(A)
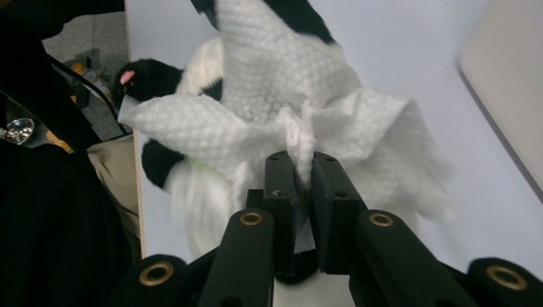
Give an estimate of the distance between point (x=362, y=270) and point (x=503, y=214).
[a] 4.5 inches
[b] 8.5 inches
[b] 8.5 inches
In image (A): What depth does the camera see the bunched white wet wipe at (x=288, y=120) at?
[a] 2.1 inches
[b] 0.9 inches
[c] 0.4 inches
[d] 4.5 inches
[d] 4.5 inches
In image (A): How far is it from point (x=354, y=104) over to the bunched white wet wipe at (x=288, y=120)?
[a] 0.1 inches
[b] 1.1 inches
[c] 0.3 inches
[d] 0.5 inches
[b] 1.1 inches
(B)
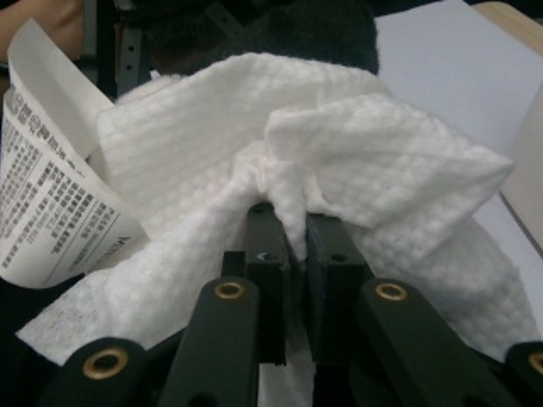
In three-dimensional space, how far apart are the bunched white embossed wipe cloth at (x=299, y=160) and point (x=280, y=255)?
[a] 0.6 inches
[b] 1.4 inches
[b] 1.4 inches
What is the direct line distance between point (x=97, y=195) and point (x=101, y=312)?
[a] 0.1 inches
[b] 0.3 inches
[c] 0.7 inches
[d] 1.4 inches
[d] 1.4 inches
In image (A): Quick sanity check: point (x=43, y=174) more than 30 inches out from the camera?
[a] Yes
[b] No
[b] No
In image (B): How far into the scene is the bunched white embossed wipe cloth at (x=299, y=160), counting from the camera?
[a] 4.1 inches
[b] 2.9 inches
[a] 4.1 inches
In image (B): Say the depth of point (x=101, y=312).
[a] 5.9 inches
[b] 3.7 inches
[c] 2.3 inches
[b] 3.7 inches
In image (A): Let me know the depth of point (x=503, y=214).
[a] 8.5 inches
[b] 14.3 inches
[a] 8.5 inches
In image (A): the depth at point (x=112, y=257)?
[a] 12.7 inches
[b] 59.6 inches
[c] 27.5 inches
[a] 12.7 inches
